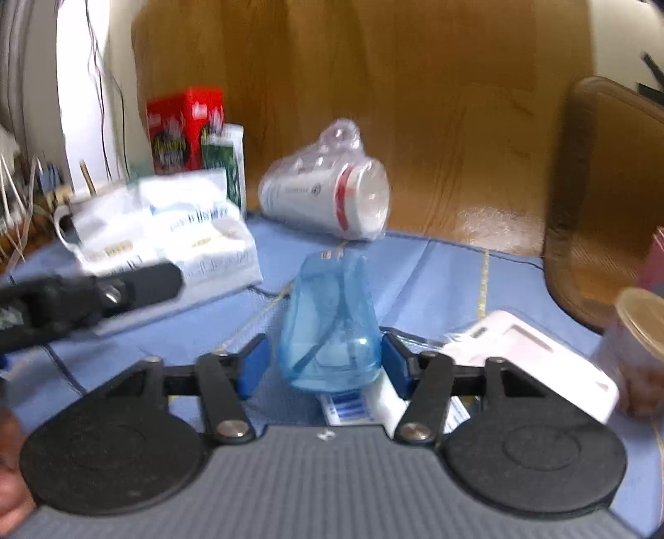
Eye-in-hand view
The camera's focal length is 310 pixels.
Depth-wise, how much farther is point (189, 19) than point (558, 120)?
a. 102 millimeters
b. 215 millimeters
a. 102 millimeters
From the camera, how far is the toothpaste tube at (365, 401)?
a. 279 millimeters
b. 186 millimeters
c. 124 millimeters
c. 124 millimeters
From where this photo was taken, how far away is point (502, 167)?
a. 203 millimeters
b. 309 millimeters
b. 309 millimeters
